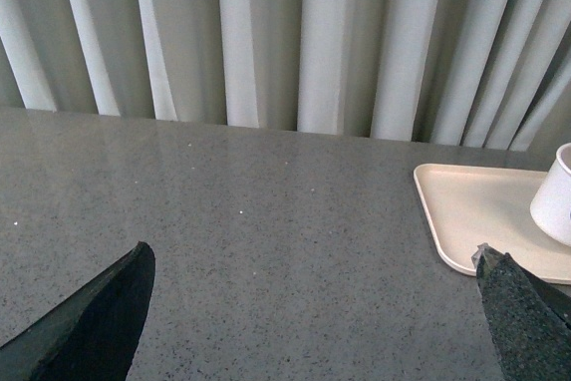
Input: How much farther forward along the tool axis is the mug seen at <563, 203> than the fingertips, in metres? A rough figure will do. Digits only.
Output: 0.25
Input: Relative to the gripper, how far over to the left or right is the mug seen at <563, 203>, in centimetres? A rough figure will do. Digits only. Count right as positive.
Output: 28
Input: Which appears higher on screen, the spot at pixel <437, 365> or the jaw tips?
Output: the jaw tips
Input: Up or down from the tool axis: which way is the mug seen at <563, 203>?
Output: down
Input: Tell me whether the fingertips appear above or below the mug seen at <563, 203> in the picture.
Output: below
